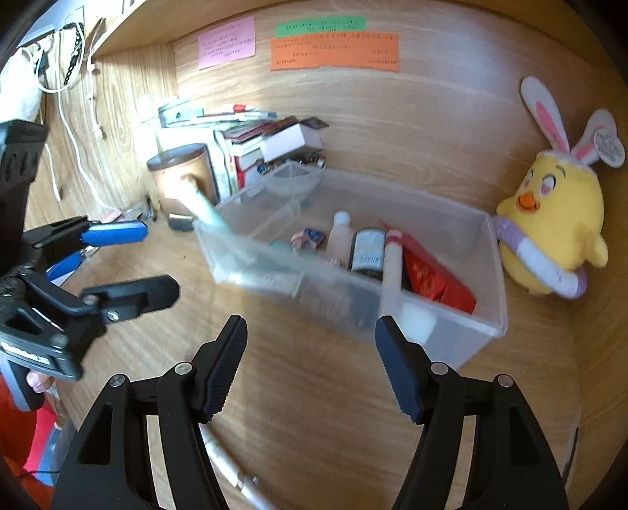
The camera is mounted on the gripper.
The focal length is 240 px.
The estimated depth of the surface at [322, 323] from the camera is 0.208 m.
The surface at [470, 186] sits 0.299 m from the camera.
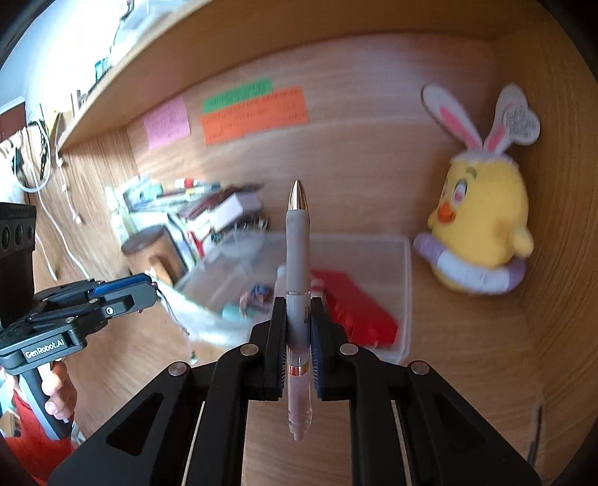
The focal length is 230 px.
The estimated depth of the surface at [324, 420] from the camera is 0.167 m.
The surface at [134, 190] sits 0.425 m from the camera.
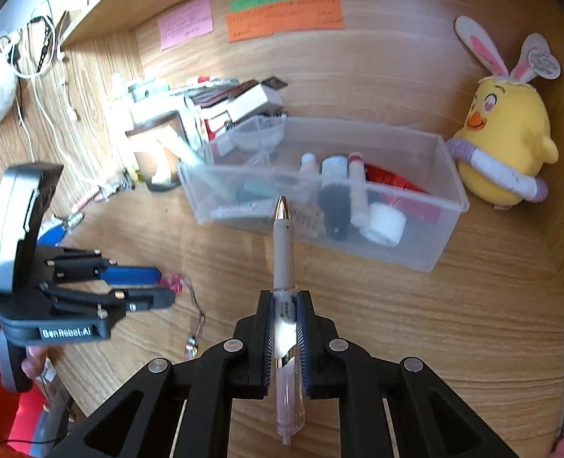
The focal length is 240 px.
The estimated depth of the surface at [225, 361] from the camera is 0.067 m.
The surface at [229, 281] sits 0.203 m from the camera.
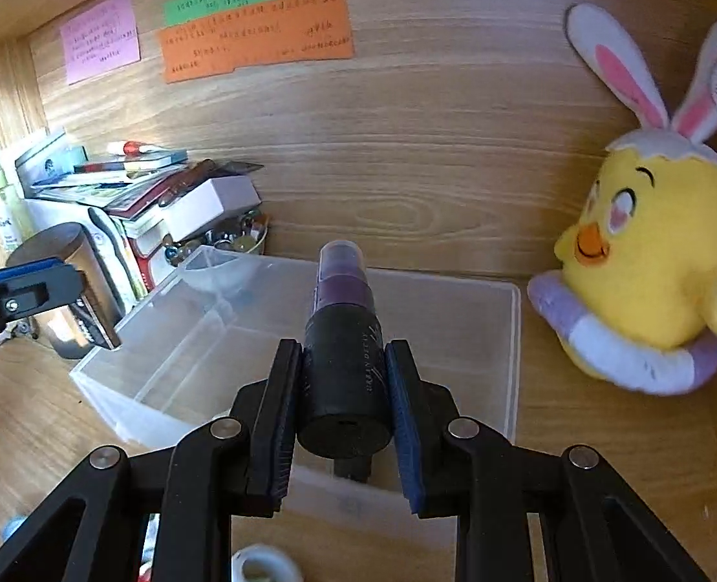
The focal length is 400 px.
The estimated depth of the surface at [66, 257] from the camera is 0.278 m.
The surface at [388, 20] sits 0.269 m from the camera.
